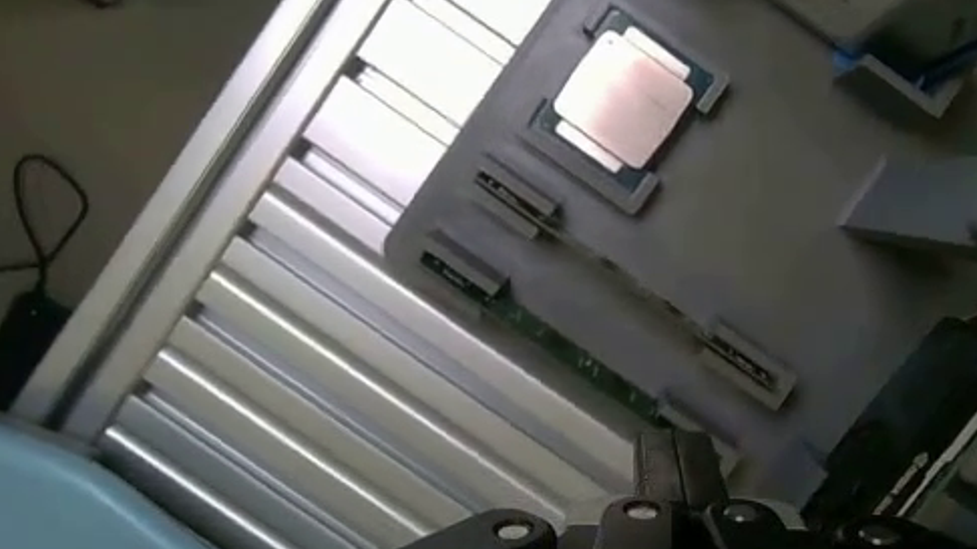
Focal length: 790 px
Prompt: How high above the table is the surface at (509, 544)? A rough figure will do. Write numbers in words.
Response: Nine inches.

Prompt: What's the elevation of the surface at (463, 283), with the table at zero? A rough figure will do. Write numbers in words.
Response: One inch.

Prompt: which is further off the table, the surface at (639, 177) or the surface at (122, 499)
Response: The surface at (122, 499).

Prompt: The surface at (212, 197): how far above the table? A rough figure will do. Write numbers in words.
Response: Zero inches.

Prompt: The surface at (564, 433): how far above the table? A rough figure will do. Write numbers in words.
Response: Zero inches.

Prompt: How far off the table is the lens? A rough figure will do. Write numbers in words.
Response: Thirteen inches.

